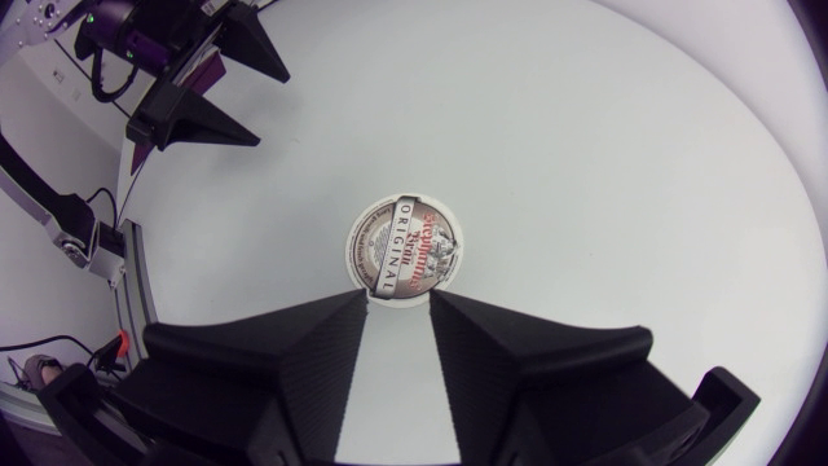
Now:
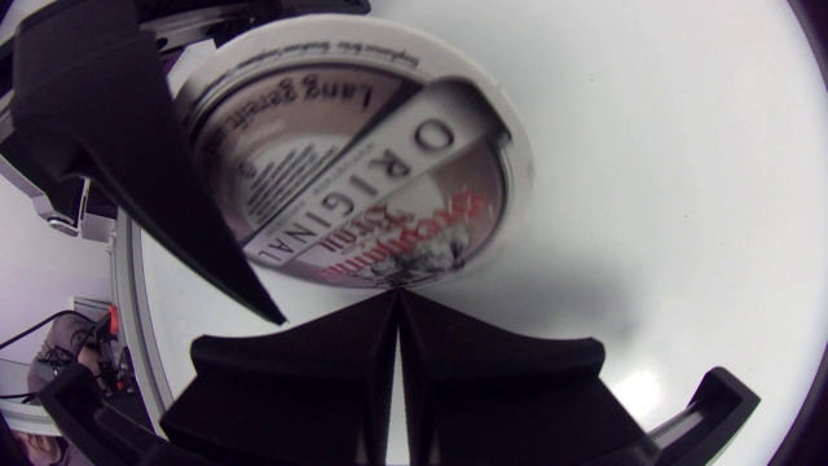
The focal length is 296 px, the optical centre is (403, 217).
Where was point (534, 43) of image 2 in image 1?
[435, 133]
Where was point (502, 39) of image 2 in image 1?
[420, 133]
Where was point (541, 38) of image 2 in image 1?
[439, 130]
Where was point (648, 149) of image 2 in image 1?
[490, 169]
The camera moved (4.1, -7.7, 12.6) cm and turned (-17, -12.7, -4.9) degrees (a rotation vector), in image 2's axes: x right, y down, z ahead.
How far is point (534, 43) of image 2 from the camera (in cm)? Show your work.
In image 1: (435, 133)
Lens distortion: too large to triangulate
Depth by eye ≈ 10.9 cm
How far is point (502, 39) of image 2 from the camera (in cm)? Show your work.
In image 1: (420, 133)
Lens distortion: too large to triangulate
Depth by eye ≈ 11.6 cm
